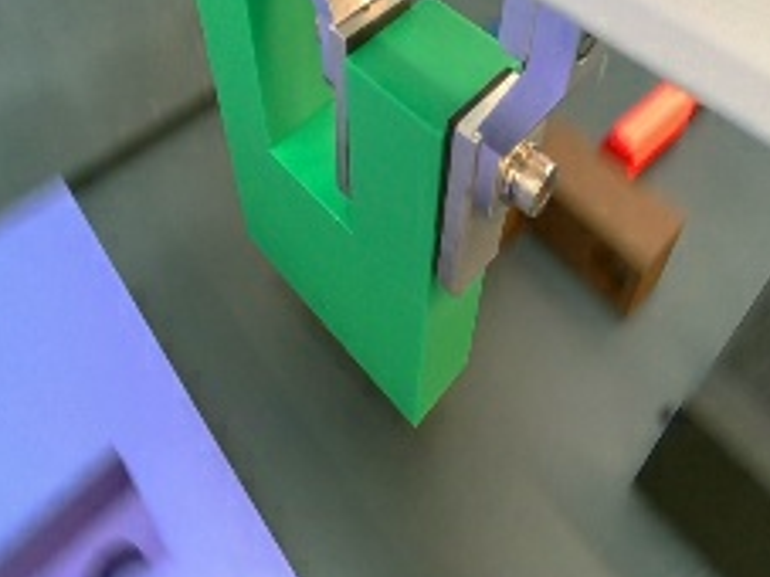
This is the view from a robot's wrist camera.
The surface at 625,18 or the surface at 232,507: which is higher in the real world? the surface at 625,18
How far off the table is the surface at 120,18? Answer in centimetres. 4.3 cm
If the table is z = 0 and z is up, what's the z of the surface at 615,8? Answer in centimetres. 15.9 cm
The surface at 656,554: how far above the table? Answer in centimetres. 0.0 cm
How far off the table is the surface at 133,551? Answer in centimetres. 2.8 cm
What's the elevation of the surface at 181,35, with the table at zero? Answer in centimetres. 2.9 cm
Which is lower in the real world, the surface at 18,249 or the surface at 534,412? the surface at 534,412
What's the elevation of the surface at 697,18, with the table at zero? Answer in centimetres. 16.2 cm
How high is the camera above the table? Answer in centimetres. 19.5 cm
